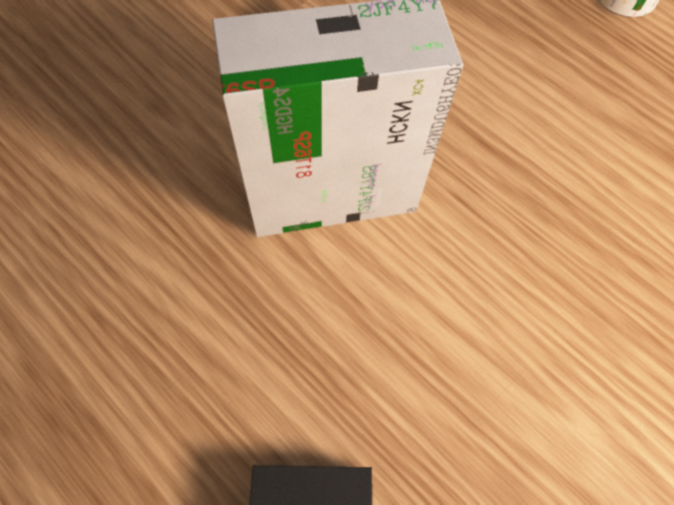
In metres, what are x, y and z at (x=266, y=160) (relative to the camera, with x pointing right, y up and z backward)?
(-0.051, 0.066, -0.402)

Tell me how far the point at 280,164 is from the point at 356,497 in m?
0.242

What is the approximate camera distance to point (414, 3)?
0.368 m

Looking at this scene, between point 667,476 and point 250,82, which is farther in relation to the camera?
point 667,476

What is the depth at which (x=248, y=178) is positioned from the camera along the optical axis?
1.375 feet

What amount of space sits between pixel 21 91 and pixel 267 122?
0.349 meters

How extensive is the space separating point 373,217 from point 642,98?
32.8 cm

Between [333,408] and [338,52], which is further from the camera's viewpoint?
[333,408]

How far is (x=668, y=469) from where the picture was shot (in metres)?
0.435

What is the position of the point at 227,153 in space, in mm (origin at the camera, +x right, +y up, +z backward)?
(-106, 96, -545)

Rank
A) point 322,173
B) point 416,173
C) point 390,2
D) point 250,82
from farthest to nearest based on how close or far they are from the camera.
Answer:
point 416,173, point 322,173, point 390,2, point 250,82

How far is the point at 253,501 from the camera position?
38.6 centimetres

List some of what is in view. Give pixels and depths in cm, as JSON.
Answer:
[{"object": "box", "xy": [336, 108], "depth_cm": 36.4}]

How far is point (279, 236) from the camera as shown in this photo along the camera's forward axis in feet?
1.673

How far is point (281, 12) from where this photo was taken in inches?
14.23

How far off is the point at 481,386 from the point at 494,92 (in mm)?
311

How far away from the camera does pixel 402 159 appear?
436 millimetres

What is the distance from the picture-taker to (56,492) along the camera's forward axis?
419mm
